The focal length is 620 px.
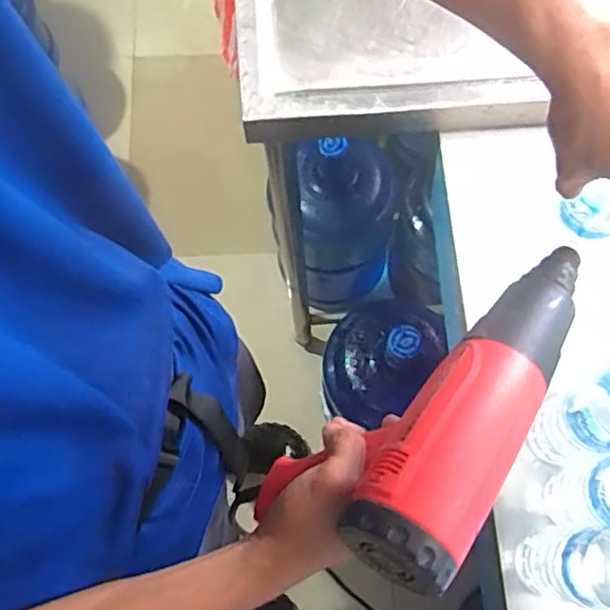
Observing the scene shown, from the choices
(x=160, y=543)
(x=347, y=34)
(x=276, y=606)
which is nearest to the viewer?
(x=160, y=543)

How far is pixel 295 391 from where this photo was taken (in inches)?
57.18

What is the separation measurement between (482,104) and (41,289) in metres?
0.510

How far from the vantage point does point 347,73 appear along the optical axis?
2.217 feet

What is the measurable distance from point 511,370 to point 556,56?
7.35 inches

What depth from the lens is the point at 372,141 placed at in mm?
1214

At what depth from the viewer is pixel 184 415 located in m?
0.445

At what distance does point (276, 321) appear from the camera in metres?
1.466

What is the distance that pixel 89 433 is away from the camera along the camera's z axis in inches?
13.58

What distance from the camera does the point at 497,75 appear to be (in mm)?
664

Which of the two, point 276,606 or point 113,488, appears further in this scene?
point 276,606

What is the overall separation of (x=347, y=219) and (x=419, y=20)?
0.509m

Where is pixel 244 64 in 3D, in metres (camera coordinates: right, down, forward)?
(-0.061, -0.248, 0.680)

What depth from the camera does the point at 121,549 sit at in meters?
0.388

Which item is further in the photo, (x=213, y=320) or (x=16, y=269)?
(x=213, y=320)

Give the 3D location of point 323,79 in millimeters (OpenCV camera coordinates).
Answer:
(21, -233, 676)

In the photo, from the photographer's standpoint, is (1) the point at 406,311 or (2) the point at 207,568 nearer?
(2) the point at 207,568

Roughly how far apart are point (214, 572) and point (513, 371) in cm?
22.2

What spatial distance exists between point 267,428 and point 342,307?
33.6 cm

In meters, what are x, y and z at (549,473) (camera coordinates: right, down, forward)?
(0.229, 0.158, 0.559)

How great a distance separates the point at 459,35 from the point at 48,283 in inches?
21.05

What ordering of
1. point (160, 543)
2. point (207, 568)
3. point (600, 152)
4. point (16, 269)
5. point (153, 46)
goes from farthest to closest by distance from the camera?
point (153, 46), point (160, 543), point (600, 152), point (207, 568), point (16, 269)

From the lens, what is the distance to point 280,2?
2.351 ft
